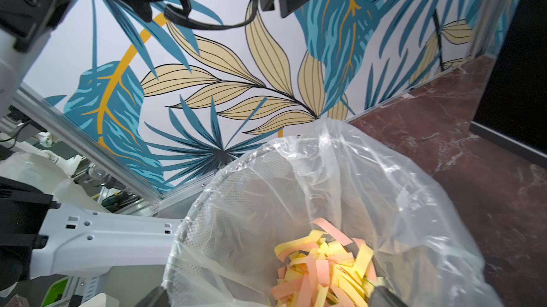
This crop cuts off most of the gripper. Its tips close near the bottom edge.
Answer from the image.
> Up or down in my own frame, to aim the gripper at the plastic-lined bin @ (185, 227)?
down
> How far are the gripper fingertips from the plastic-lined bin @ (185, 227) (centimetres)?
15.4 centimetres
